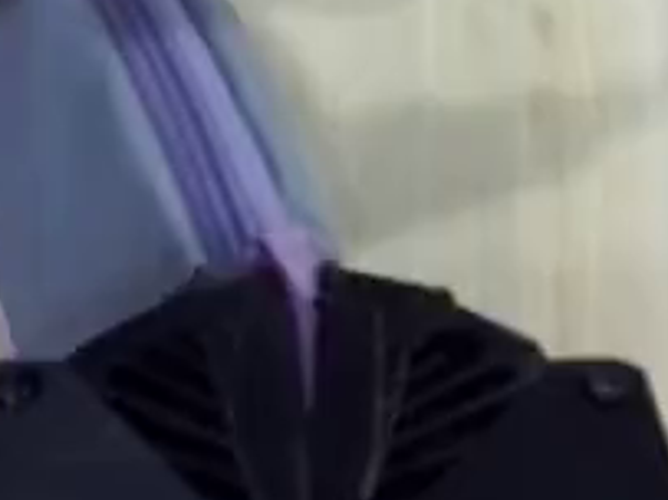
does the camera sit more than 20 in from pixel (636, 317)

nope

Is pixel (182, 44) more in the foreground than pixel (396, 37)?

yep

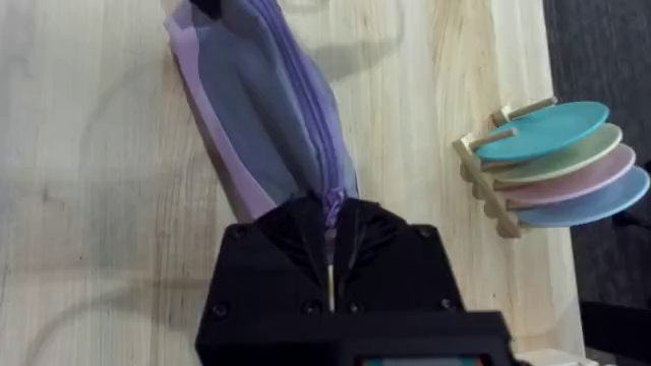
does the camera sit more than 4 in from pixel (7, 277)

yep

Is the rack @ (469, 163) more in the foreground than pixel (74, 321)?

nope

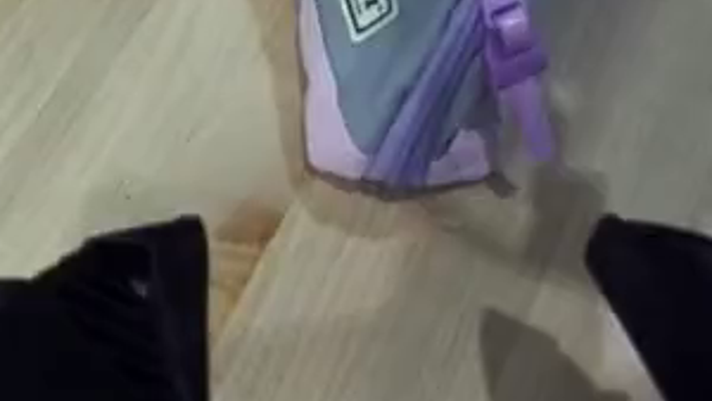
does the camera sit more than 30 in from pixel (131, 29)

nope

